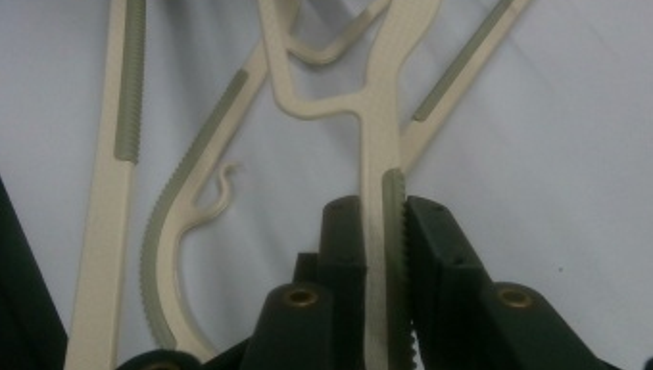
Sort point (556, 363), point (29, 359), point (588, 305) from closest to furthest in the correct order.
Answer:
point (556, 363) → point (29, 359) → point (588, 305)

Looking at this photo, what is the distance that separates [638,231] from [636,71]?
0.320 ft

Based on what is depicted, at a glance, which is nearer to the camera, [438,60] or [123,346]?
[123,346]

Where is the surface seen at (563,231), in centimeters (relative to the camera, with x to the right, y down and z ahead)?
(10.6, 2.1, 18.1)

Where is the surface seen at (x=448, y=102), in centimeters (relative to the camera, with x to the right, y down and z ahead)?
(5.7, -3.8, 19.4)

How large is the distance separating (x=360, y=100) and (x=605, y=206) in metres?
0.151

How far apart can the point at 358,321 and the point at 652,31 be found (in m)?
0.275

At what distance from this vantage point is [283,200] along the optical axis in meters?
0.170

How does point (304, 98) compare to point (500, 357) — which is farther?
point (304, 98)

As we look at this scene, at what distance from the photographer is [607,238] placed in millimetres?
182

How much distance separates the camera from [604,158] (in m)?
0.199

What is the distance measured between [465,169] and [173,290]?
0.430 ft

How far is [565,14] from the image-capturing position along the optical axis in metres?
0.236

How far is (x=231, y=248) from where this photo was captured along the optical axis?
0.160 metres

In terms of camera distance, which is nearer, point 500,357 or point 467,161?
point 500,357

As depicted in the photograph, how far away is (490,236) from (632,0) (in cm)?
19.2

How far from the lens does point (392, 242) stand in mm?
92

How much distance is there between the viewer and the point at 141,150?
0.561ft

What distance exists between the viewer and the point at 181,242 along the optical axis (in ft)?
0.517

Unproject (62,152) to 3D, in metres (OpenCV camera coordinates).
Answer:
(-0.103, -0.013, 0.167)

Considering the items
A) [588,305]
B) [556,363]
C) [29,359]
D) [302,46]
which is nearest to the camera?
[556,363]

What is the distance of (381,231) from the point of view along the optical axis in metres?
0.092

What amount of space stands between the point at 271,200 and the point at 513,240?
0.105 m
